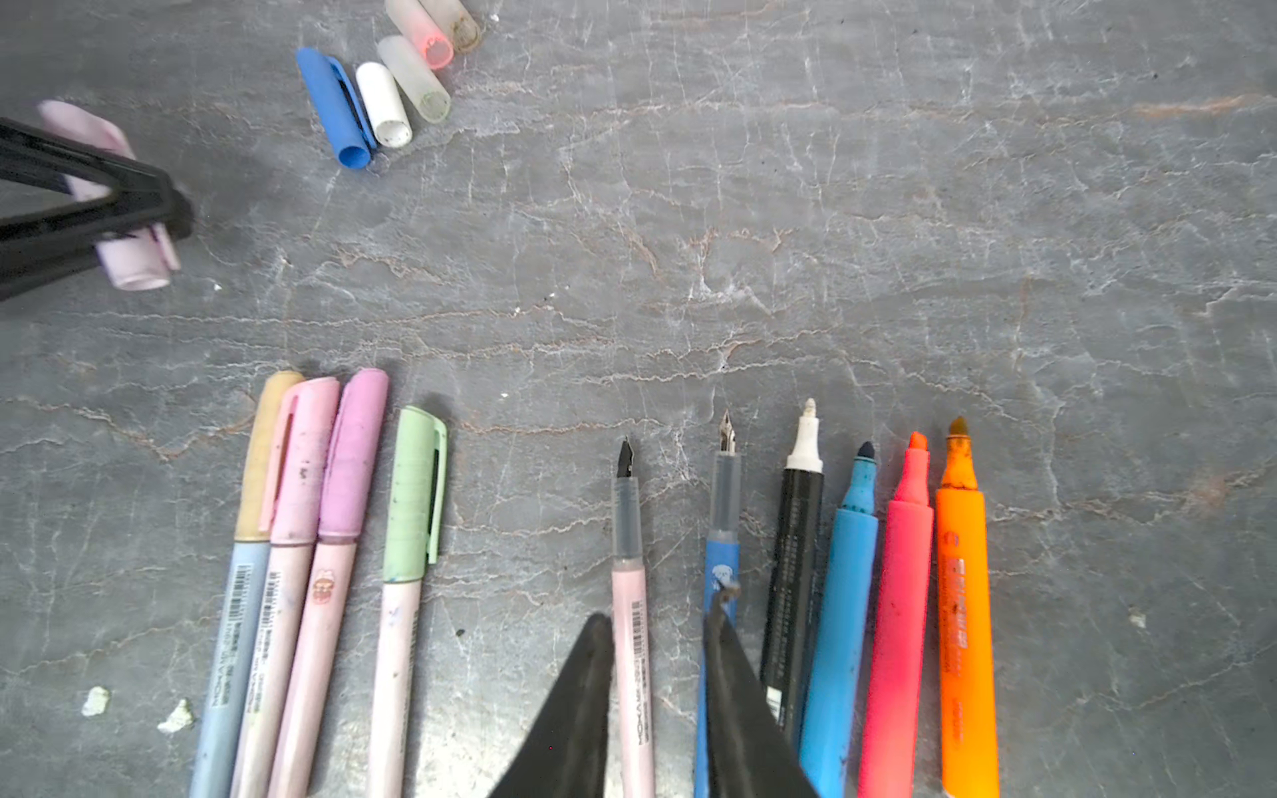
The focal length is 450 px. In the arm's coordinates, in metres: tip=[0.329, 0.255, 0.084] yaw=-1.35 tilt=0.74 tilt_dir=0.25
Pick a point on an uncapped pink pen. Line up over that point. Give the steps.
Uncapped pink pen: pixel (630, 588)
Going straight down, the gripper lands at: (655, 592)
Offset right in the picture ≈ -0.009 m
Offset up in the picture ≈ 0.002 m
Picture right, in the arm's axes = (cos(yaw), sin(yaw)) = (cos(-1.35), sin(-1.35)) = (0.219, -0.976)
Picture up, in the arm's axes = (-sin(yaw), cos(yaw)) = (0.976, 0.219)
Move = offset right * picture right + offset up * picture up = -0.009 * (0.219, -0.976) + 0.002 * (0.976, 0.219) = (0.000, 0.009) m
New position = tip + move = (0.329, 0.255) + (0.000, 0.009) = (0.329, 0.264) m
Length of the move = sqrt(0.000^2 + 0.009^2) = 0.009 m
Lined up before moving (within 0.02 m)? 0.009 < 0.02, so yes
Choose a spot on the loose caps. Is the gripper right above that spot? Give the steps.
Loose caps: pixel (384, 98)
Going straight down, the gripper lands at: (655, 592)
Offset right in the picture ≈ -0.122 m
Offset up in the picture ≈ 0.189 m
Picture right, in the arm's axes = (cos(yaw), sin(yaw)) = (cos(-1.35), sin(-1.35)) = (0.219, -0.976)
Picture up, in the arm's axes = (-sin(yaw), cos(yaw)) = (0.976, 0.219)
Move = offset right * picture right + offset up * picture up = -0.122 * (0.219, -0.976) + 0.189 * (0.976, 0.219) = (0.158, 0.160) m
New position = tip + move = (0.329, 0.255) + (0.158, 0.160) = (0.487, 0.415) m
Length of the move = sqrt(0.158^2 + 0.160^2) = 0.225 m
Lined up (within 0.02 m)? 0.225 >= 0.02, so no
